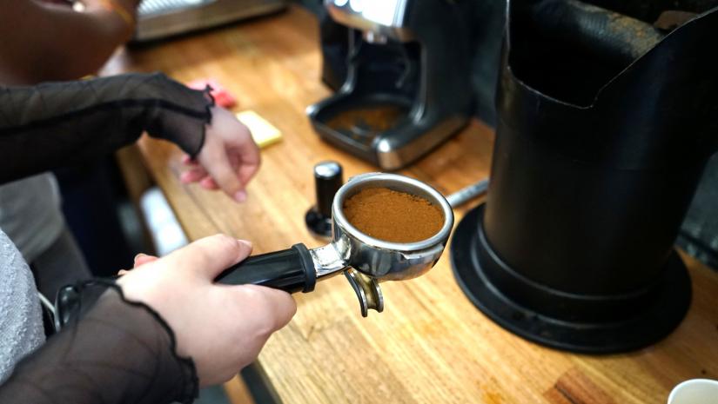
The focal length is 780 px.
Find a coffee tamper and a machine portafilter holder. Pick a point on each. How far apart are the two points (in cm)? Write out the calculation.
Coffee tamper: pixel (324, 198), depth ≈ 71.0 cm
Machine portafilter holder: pixel (351, 249), depth ≈ 52.5 cm
Difference in the image plane ≈ 4.4 cm
Depth difference = 71.0 − 52.5 = 18.5 cm
Straight-line distance = √(difference in the image plane² + depth difference²) = √(4.4² + 18.5²) = 19.0 cm
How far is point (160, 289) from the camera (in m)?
0.50
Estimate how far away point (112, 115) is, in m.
0.66
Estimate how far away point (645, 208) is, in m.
0.58
